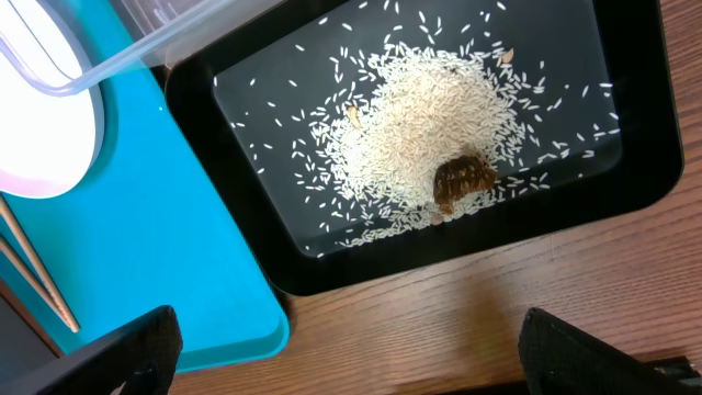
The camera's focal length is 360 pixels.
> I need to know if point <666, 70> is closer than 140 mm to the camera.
no
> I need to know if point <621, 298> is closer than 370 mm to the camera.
yes
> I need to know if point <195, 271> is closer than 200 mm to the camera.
no
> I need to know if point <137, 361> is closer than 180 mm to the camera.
yes
